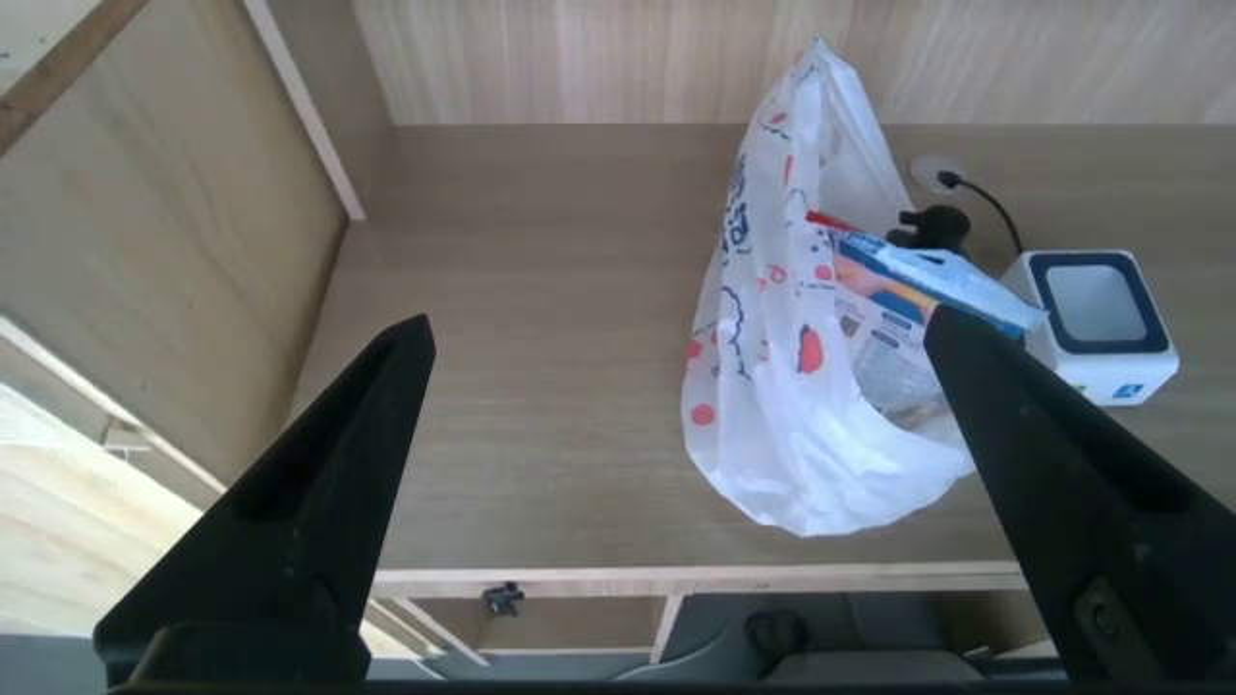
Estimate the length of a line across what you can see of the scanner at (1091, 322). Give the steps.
Actual size ≈ 13.3 cm
Edges: (1058, 250), (1129, 406)
Size in pixels = √((1129 - 1058)² + (406 - 250)²) = 171 px
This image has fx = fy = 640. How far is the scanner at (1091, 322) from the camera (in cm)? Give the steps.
Depth = focal length × actual size / size in pixels = 640 × 13.3 / 171 = 49.8 cm
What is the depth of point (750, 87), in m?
0.652
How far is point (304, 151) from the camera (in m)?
0.535
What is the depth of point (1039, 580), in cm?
9.4
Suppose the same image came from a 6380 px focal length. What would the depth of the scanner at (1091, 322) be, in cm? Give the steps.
Depth = focal length × actual size / size in pixels = 6380 × 13.3 / 171 = 496.2 cm
